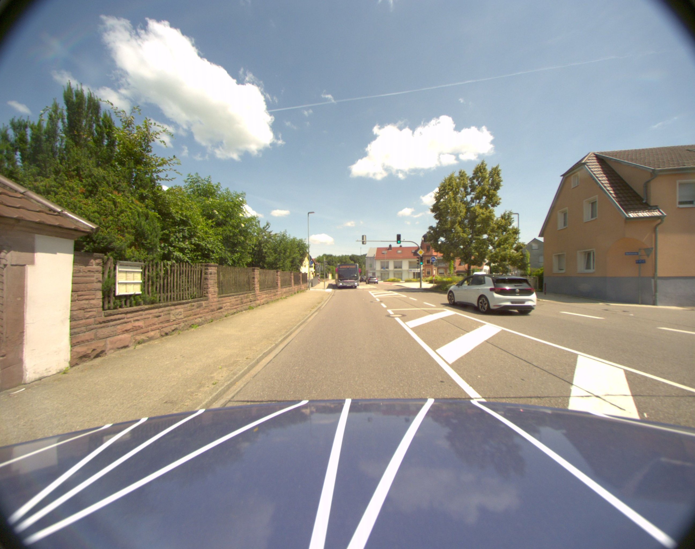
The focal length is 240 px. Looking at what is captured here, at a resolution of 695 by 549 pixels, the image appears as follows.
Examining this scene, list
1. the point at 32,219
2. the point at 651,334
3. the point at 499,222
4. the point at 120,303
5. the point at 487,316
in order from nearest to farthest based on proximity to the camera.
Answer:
the point at 32,219 → the point at 120,303 → the point at 651,334 → the point at 487,316 → the point at 499,222

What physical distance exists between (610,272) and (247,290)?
65.5 feet

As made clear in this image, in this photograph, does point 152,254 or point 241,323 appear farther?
point 241,323

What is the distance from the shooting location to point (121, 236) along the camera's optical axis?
4.96 m

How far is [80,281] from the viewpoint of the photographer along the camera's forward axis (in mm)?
4044

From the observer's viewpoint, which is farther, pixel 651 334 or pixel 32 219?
pixel 651 334

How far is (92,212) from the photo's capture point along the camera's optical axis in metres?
4.57

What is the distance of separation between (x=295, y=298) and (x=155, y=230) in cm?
1160

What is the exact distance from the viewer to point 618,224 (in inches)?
531

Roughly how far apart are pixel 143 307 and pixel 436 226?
2373 cm

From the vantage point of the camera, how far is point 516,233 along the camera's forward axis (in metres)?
20.3

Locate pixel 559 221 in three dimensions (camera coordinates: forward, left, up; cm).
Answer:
(1850, -1597, 422)

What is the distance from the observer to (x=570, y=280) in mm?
17303

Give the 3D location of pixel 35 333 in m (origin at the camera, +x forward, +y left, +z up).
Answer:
(3.45, 4.43, -0.80)

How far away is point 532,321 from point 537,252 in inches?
2284

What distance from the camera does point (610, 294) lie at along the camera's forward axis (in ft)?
46.4

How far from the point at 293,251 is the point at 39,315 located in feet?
51.4

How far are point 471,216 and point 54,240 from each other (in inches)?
872

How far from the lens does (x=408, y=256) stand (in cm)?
6405

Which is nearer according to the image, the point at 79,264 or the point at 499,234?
the point at 79,264

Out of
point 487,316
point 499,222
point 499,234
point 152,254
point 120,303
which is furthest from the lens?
point 499,234

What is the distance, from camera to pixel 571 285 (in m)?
17.2

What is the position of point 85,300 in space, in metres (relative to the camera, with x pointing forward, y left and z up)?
(4.13, 4.45, -0.39)
